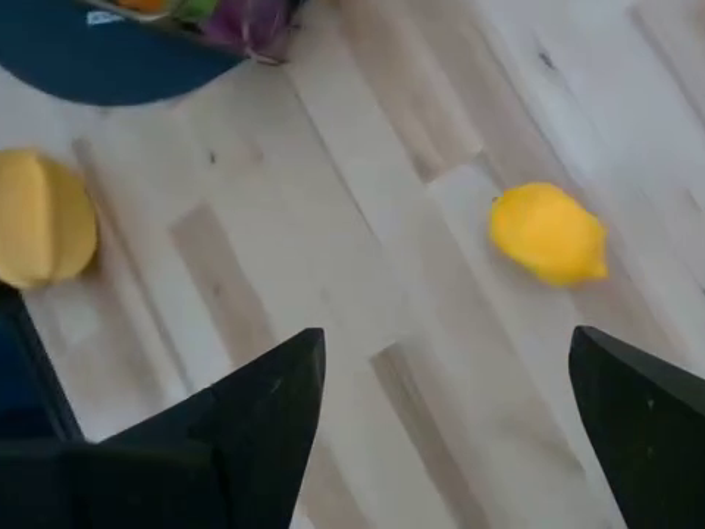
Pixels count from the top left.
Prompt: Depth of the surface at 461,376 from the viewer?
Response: Approximately 29.6 cm.

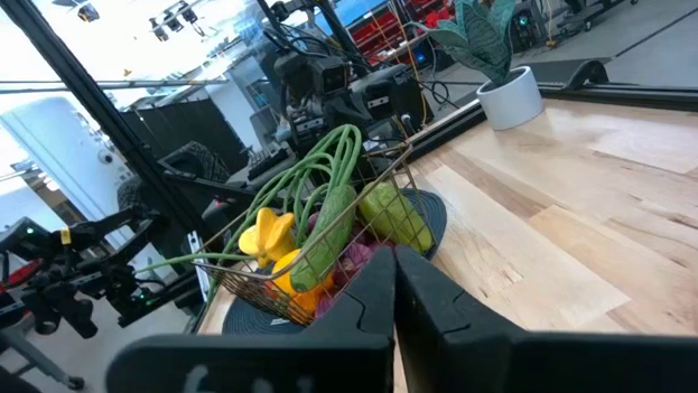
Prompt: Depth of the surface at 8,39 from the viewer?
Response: Approximately 346.0 cm.

